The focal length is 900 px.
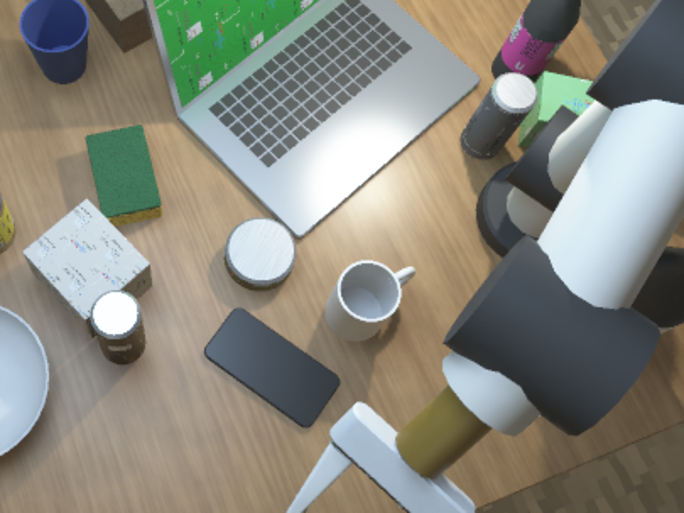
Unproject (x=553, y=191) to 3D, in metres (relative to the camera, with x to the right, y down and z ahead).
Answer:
(0.222, -0.070, 1.002)

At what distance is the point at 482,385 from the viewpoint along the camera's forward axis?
676 millimetres

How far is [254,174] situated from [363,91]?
0.614ft

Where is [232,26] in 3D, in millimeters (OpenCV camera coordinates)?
(-134, -283, 1090)

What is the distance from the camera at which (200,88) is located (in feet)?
3.675

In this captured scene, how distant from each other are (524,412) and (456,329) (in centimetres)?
7.6

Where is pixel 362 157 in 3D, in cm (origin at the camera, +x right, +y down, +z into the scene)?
(2.4, -12.5, 114.5)

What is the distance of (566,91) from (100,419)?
2.252 feet

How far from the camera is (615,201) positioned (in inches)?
25.79

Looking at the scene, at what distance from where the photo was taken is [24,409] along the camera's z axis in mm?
971

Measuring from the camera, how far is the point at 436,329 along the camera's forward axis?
1.100m

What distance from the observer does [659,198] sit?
653 mm

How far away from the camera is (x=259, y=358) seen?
3.422 feet

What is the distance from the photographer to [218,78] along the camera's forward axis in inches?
44.77

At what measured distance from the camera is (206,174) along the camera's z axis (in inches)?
43.93
